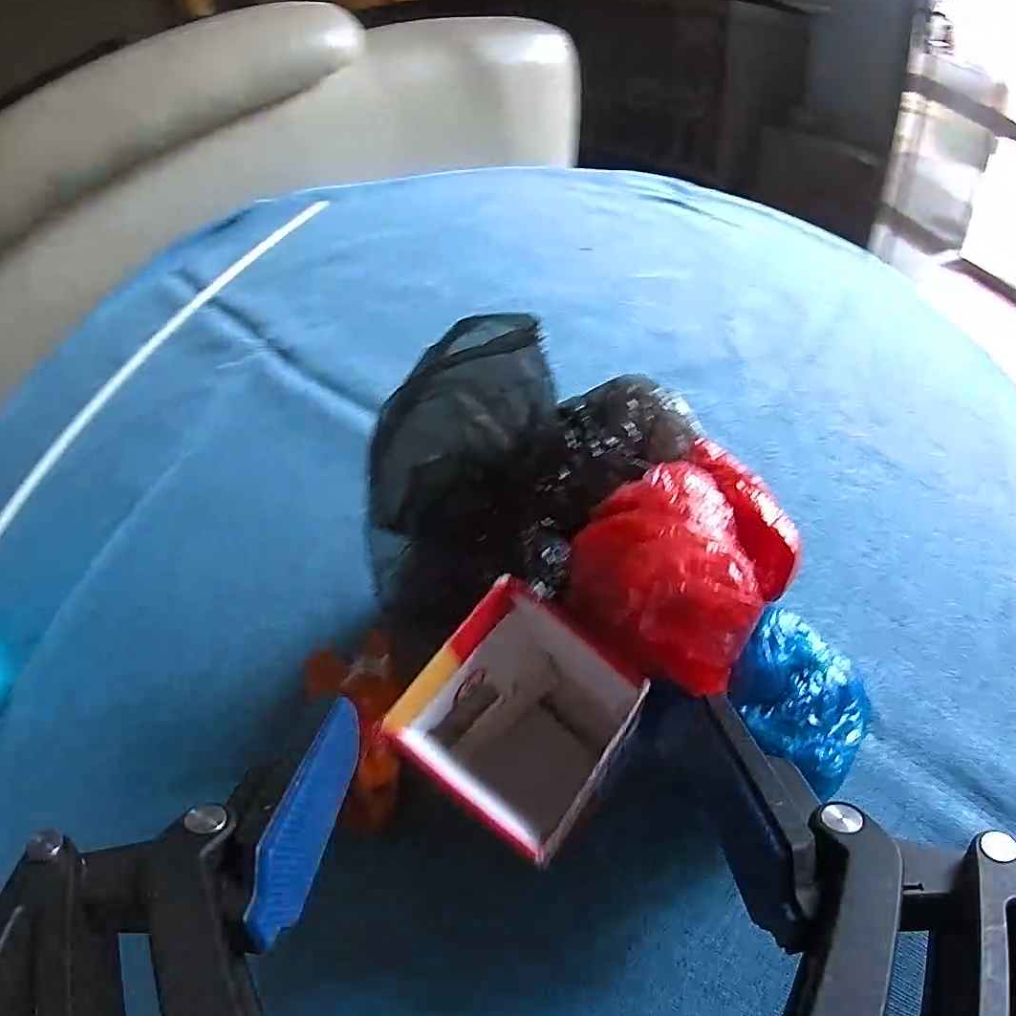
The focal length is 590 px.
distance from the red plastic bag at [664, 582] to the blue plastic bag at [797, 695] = 5.5 centimeters
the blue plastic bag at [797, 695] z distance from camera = 15.0 centimeters
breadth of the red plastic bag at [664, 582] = 5.3 centimeters
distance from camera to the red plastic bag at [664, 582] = 14.3 centimeters
